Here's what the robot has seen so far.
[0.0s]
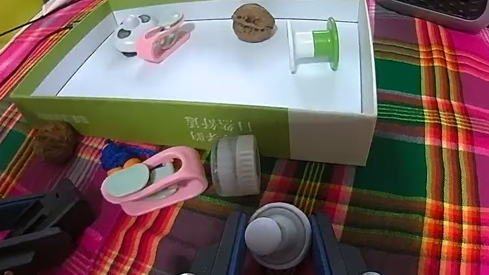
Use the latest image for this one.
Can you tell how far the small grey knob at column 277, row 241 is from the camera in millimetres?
99 mm.
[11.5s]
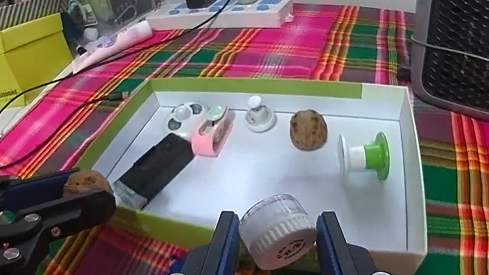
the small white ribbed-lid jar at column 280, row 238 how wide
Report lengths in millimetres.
25 mm.
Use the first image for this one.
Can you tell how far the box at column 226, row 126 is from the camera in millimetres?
146 mm.
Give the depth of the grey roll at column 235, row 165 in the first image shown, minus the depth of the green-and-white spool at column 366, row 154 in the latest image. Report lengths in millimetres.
-72 mm.
